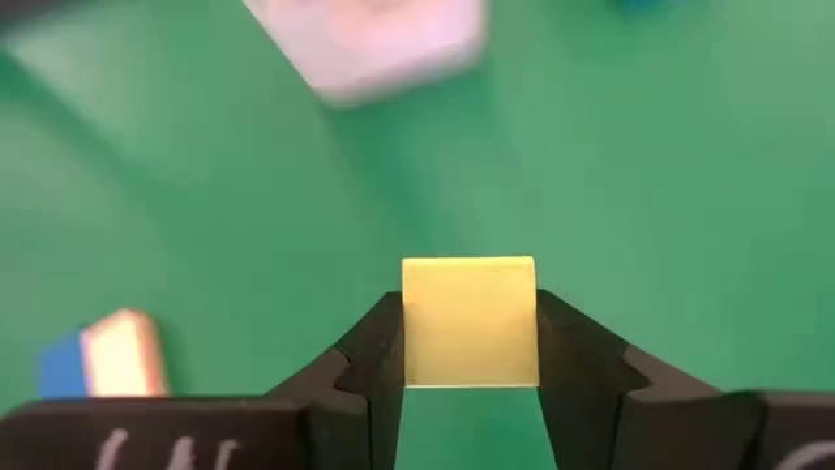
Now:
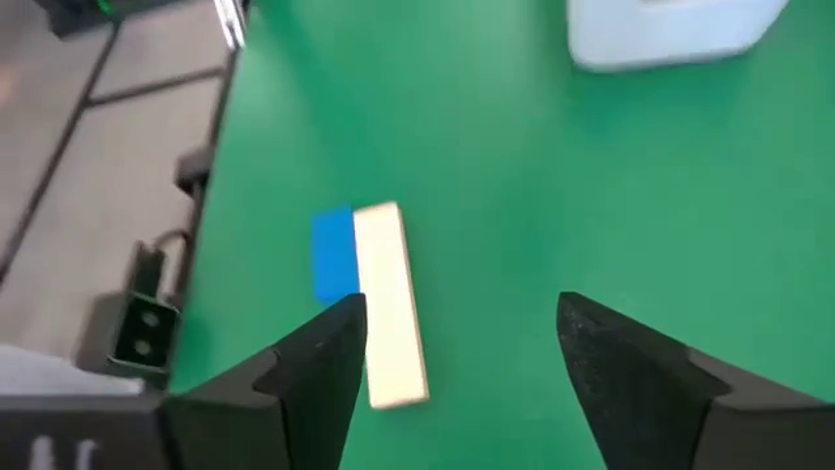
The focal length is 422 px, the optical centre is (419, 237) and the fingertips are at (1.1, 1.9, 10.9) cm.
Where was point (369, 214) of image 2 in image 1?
[107, 333]
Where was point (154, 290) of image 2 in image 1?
out of view
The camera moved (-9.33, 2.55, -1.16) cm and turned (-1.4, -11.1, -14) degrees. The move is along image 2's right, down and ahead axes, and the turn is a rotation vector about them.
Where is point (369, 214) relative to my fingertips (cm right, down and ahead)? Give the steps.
In image 1: (107, 333)
Lens distortion: small
With the camera's turn undone = (107, 333) rotated by (1.4, 11.1, 14) degrees = (208, 252)
Disparity in x = 208 - 369 = -161 px
Pixels from centre = 208 - 419 = -211 px
Depth = (focal length × move right - pixels from centre × move ahead) / disparity = (422 × (-9.33) - (-211) × (-1.16)) / (-161) = (-3937.26 - 244.76) / (-161) = -4182.02 / (-161) = 26.0 cm
Right of the camera = (x - centre x) × depth / focal length = (369 - 419) × 26.0 / 422 = -3.1 cm
Down from the camera = (y - centre y) × depth / focal length = (214 - 237) × 26.0 / 422 = -1.4 cm
From the fingertips = (right, down, depth) - fingertips = (-3.1, -1.4, 26.0) - (1.1, 1.9, 10.9) = (-4.2, -3.3, 15.1) cm
Between the fingers? no
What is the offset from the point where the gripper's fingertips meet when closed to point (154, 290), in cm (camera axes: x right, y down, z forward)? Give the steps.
In image 1: out of view, so can't triangulate
Estimated depth ≈ 27.4 cm
Right of the camera ≈ -17.4 cm
Down from the camera ≈ 3.5 cm
From the fingertips = (right, down, depth) - fingertips = (-17.4, 3.5, 27.4) - (1.1, 1.9, 10.9) = (-18.5, 1.6, 16.5) cm
Between the fingers? no
